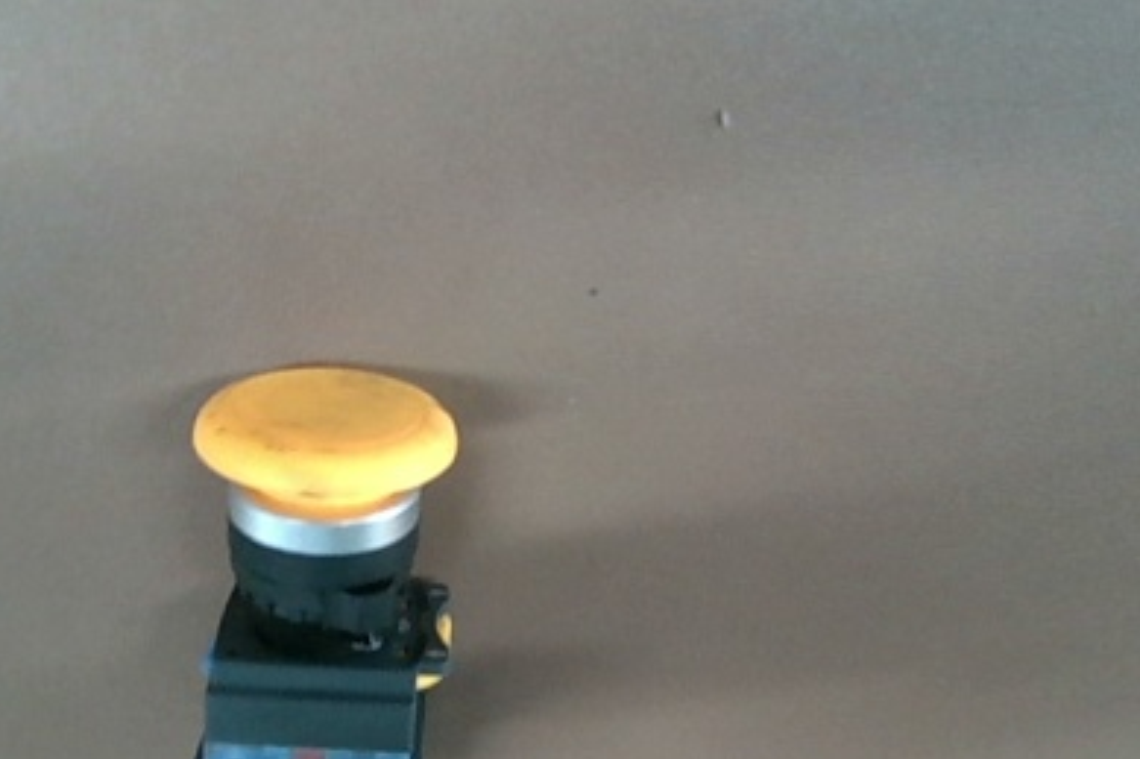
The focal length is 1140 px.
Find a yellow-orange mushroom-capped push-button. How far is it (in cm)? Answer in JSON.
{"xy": [329, 654], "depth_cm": 17.7}
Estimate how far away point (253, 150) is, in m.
0.17
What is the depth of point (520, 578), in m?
0.20
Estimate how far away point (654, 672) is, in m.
0.21
